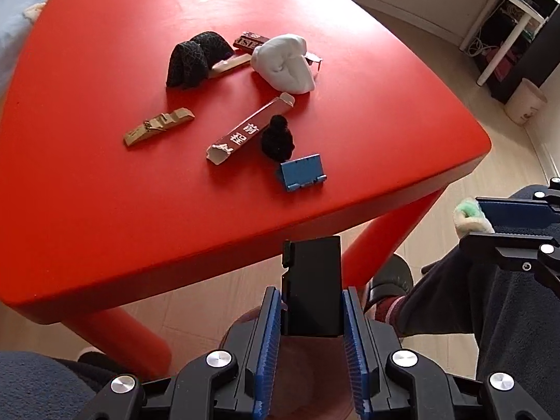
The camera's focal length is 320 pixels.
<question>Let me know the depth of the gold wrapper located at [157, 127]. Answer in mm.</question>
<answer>It's 215mm away.</answer>
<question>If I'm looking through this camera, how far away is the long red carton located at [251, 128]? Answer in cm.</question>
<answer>Looks like 22.4cm.</answer>
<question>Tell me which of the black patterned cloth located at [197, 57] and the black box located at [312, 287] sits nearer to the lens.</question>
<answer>I'd say the black box.</answer>
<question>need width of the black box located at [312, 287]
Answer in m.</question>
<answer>Best guess: 0.023m.</answer>
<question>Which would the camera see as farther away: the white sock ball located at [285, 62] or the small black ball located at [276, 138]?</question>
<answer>Probably the white sock ball.</answer>
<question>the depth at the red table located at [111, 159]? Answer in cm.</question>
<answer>About 19.6cm.</answer>
